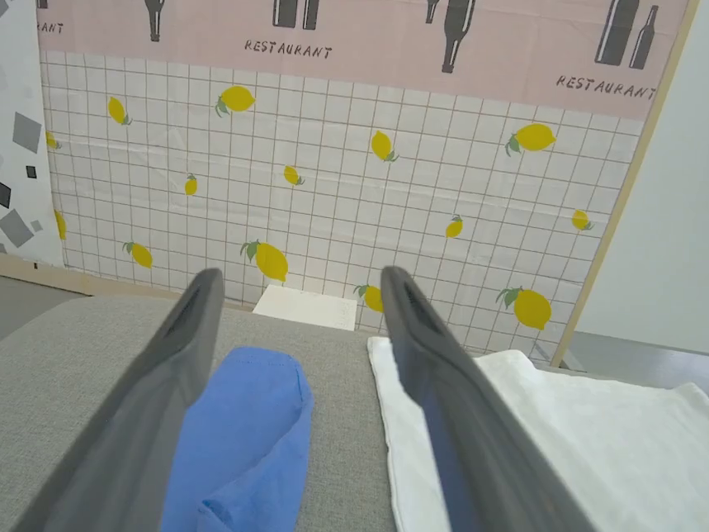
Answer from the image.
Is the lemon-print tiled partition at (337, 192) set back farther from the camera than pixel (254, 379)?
Yes.
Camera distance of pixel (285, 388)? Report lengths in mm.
Approximately 341 millimetres.
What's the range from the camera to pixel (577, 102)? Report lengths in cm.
Approximately 81 centimetres.
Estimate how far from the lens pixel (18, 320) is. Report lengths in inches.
Approximately 36 inches.
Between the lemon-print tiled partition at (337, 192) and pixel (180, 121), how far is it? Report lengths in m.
Approximately 0.39 metres.
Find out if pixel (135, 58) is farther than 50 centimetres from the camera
Yes.
